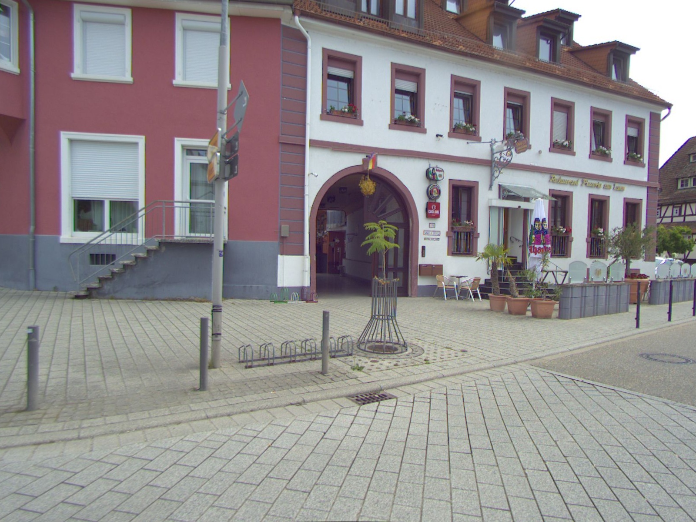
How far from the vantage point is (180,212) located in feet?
39.2

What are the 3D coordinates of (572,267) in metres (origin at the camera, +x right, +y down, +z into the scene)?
(8.67, 0.24, 16.50)

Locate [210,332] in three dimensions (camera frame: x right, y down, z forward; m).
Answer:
(-1.74, 0.86, 5.42)

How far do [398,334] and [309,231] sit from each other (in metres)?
5.69

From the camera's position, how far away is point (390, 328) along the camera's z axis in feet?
26.9

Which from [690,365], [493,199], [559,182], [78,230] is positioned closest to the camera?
[690,365]

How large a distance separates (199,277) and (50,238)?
14.0ft

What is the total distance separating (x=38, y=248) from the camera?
1128cm

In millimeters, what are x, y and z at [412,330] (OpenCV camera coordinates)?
(1223, 1262, 8067)

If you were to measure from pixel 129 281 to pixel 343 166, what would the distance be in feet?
21.5

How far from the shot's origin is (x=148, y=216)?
11636 millimetres

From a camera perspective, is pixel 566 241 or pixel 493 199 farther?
pixel 566 241

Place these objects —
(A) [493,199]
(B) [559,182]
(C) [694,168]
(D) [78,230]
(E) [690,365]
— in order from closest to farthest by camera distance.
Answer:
(E) [690,365], (D) [78,230], (A) [493,199], (B) [559,182], (C) [694,168]

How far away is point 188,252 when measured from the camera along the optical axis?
10.7 m

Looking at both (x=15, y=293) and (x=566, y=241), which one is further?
(x=566, y=241)

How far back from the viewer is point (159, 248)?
10.7 meters

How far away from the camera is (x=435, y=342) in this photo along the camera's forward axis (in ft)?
23.7

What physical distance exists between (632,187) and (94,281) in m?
20.3

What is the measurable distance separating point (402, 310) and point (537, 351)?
3969 mm

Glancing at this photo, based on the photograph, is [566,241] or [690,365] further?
[566,241]

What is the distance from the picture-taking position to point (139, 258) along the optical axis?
10632 millimetres

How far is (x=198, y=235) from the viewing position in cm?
1175

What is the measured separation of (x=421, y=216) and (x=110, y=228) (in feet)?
30.3
